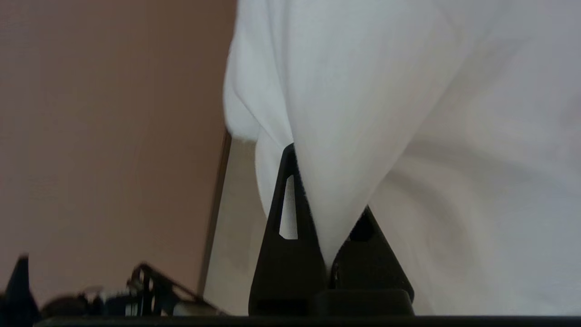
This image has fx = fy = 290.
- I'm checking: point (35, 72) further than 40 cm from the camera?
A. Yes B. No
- A.
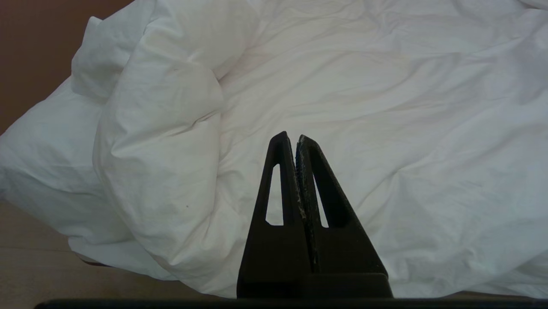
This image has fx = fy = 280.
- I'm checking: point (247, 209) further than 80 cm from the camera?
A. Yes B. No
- B.
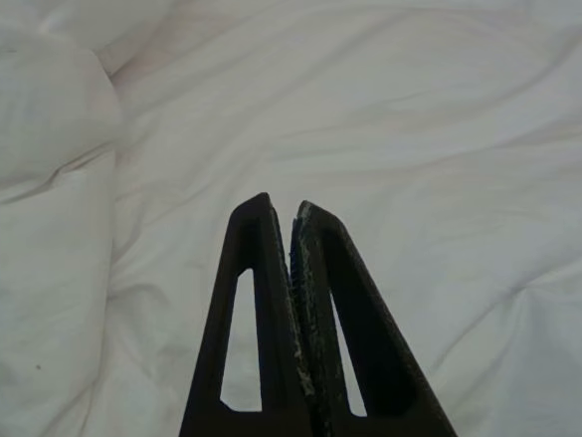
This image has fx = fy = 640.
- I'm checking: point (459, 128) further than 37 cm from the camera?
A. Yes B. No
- A.
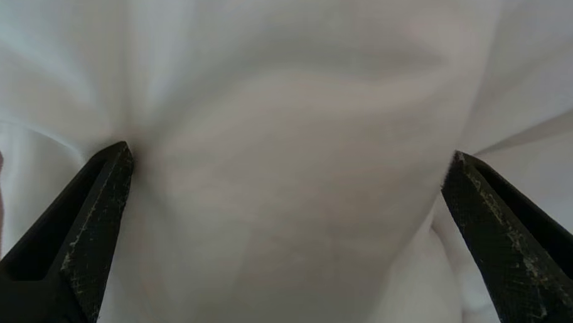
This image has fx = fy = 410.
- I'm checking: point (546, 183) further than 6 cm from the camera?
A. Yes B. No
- A.
